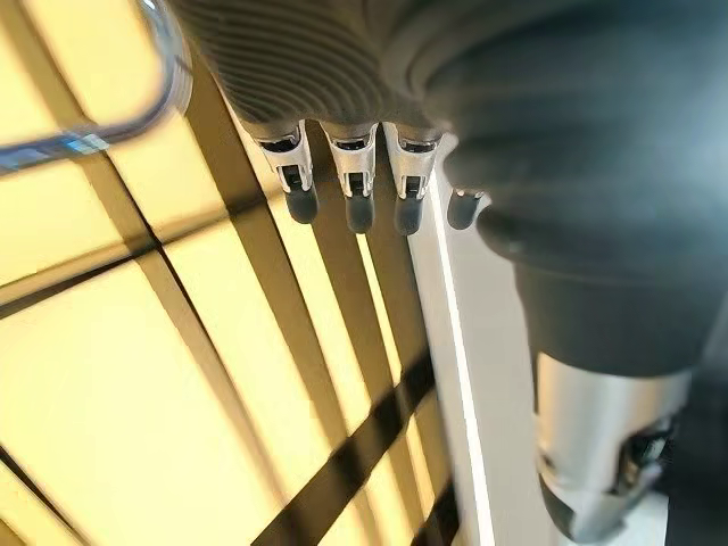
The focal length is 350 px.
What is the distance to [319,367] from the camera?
74.1 centimetres

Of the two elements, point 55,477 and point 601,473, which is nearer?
point 601,473

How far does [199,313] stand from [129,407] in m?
0.159

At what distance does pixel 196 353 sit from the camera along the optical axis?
1.846ft

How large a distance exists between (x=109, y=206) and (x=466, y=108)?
54.2cm

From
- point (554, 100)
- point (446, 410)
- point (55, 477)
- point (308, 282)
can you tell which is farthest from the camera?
point (446, 410)

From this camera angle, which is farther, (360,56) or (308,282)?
(308,282)

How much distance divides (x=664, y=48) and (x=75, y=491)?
683 millimetres

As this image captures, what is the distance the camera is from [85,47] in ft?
1.406

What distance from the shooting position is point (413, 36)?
0.056m

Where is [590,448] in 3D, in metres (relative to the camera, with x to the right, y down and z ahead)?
(0.043, 0.030, 0.070)

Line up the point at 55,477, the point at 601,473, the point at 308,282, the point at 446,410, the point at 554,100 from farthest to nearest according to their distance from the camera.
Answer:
the point at 446,410, the point at 308,282, the point at 55,477, the point at 601,473, the point at 554,100

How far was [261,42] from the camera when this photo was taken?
0.074m

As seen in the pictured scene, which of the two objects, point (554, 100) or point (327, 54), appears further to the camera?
point (327, 54)

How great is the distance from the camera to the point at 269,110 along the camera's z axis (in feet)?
0.306

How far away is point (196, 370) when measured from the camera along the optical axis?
1.856 feet

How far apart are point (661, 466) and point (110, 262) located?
0.571 meters

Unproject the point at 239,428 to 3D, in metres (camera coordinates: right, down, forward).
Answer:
(-0.235, 0.240, 0.634)

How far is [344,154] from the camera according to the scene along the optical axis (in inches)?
6.16

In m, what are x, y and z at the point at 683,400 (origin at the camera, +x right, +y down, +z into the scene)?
(0.056, 0.019, 0.064)

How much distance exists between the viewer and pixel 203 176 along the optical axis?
53.3 cm

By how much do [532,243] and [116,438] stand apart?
2.043 ft
